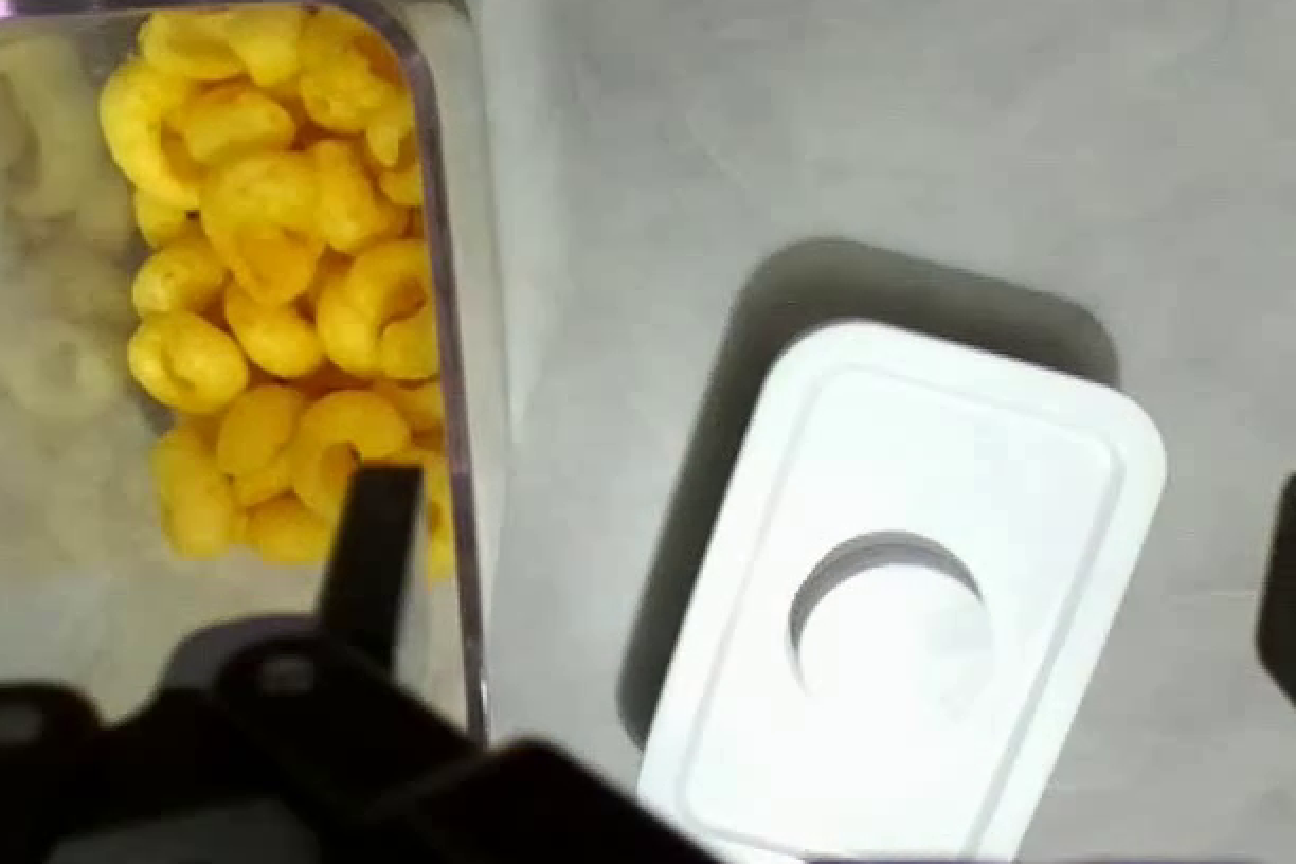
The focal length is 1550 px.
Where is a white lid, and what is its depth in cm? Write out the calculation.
Position in the image: (939, 502)
Edges: (706, 556), (1085, 683)
Apparent size = √((1085 - 706)² + (683 - 556)²) = 400 px
Physical size ≈ 11.6 cm
Distance = focal length × physical size / apparent size = 1550 × 11.6 / 400 = 45.0 cm
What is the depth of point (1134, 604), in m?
0.44
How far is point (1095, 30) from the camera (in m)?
0.40
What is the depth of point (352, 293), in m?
0.38
